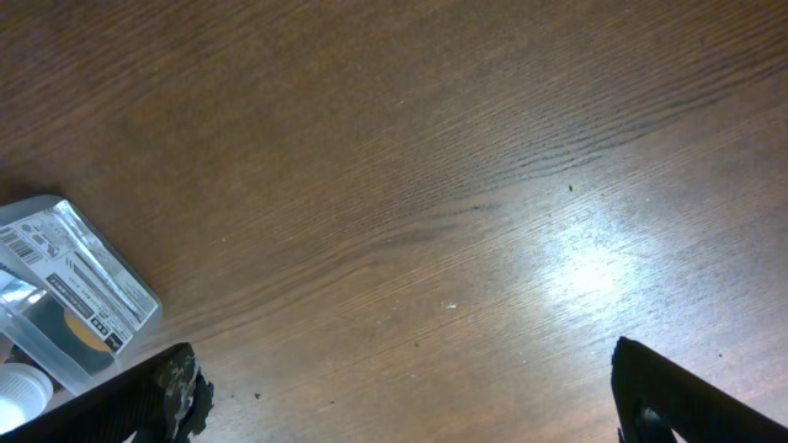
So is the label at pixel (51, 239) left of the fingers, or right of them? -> left
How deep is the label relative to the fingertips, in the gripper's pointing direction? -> 0.130 m
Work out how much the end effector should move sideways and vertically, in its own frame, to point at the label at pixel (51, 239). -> left by 0.197 m; down by 0.034 m
